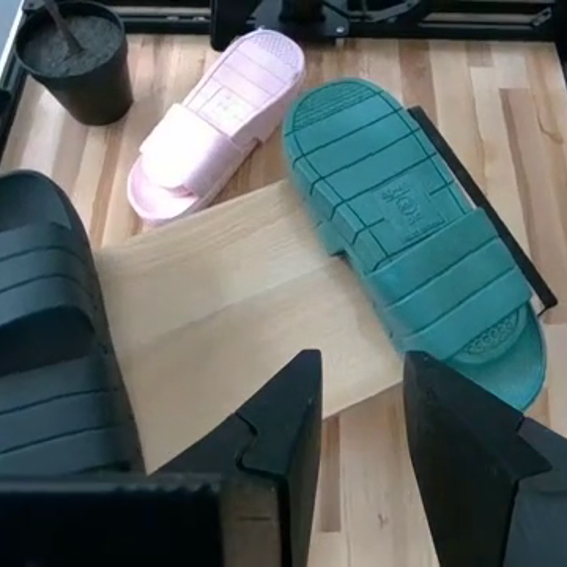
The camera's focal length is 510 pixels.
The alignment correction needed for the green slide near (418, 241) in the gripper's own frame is 53 mm right and 35 mm down.
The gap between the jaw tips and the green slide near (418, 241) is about 253 mm.
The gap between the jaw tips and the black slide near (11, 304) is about 267 mm.
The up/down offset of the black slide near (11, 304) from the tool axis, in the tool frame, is 55 mm down.
